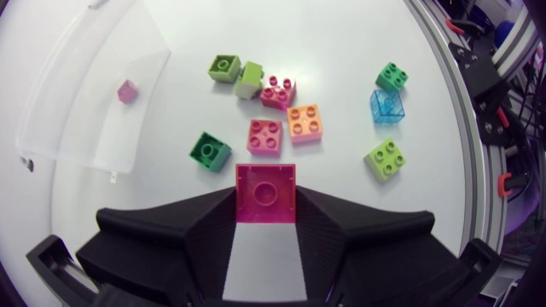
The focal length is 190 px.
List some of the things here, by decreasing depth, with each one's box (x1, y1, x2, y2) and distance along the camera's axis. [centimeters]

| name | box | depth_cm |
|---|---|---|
| lime green toy block | [208, 55, 241, 83] | 22.7 |
| pink toy block | [118, 80, 137, 104] | 21.4 |
| pink toy block | [259, 76, 296, 110] | 20.3 |
| lime green toy block | [189, 132, 231, 172] | 20.1 |
| lime green toy block | [235, 61, 263, 99] | 19.7 |
| pink toy block | [247, 119, 282, 156] | 18.9 |
| orange toy block | [287, 105, 322, 143] | 18.5 |
| lime green toy block | [375, 62, 409, 90] | 18.4 |
| translucent blue toy block | [370, 90, 404, 124] | 17.4 |
| lime green toy block | [364, 138, 405, 182] | 15.9 |
| pink toy block | [235, 164, 295, 223] | 10.2 |

